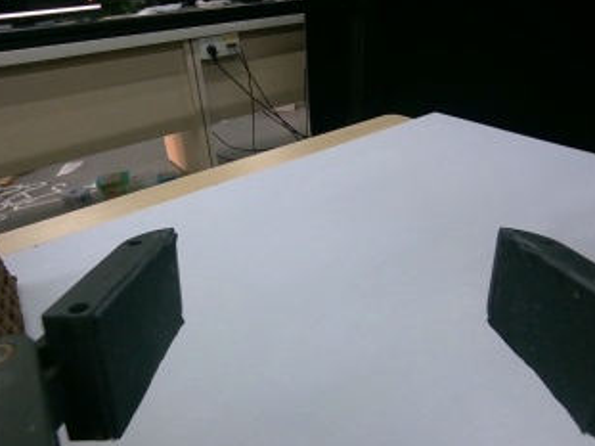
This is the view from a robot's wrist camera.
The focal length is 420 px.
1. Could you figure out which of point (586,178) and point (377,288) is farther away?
point (586,178)
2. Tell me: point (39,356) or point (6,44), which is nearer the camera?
point (39,356)
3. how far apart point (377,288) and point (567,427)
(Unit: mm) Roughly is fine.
148
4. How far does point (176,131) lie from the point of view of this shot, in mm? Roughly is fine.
1590
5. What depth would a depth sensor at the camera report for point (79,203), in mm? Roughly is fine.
1768
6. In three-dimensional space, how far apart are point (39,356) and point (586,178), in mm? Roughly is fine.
562
